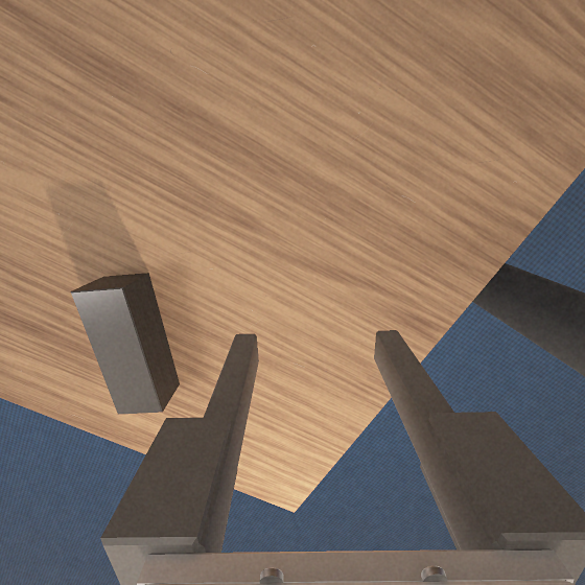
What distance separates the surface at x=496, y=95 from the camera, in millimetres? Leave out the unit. 221
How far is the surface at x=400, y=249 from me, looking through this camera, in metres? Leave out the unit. 0.265
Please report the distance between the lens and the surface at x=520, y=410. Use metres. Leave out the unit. 1.375
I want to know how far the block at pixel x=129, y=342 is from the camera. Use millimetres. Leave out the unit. 256
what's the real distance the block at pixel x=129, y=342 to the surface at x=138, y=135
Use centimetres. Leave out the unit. 17.9
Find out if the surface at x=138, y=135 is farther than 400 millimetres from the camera Nope.
